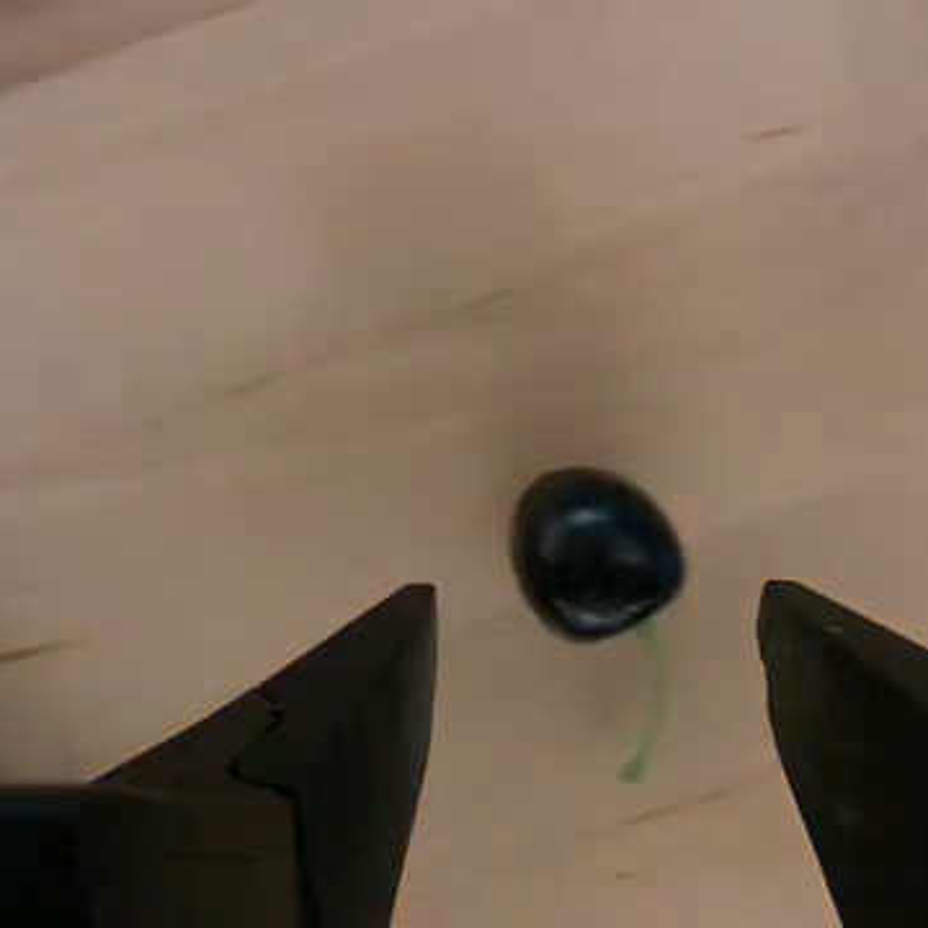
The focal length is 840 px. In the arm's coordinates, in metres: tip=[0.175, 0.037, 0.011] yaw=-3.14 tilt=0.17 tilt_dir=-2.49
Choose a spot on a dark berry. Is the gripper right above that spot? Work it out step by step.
Dark berry: at (599, 547)
Where the gripper would land: (567, 599)
Error right in the picture ≈ 0.004 m
Error up in the picture ≈ 0.007 m
Picture right, in the arm's axes = (cos(yaw), sin(yaw)) = (cos(-3.14), sin(-3.14)) = (-1.000, -0.002)
Picture up, in the arm's axes = (-sin(yaw), cos(yaw)) = (0.002, -1.000)
Move = error right * picture right + error up * picture up = 0.004 * (-1.000, -0.002) + 0.007 * (0.002, -1.000) = (-0.004, -0.007) m
Goal = tip + move = (0.175, 0.037) + (-0.004, -0.007) = (0.171, 0.030) m
Distance to move = sqrt((-0.004)^2 + (-0.007)^2) = 0.008 m
Lined up (within 0.02 m)? 0.008 < 0.02, so yes
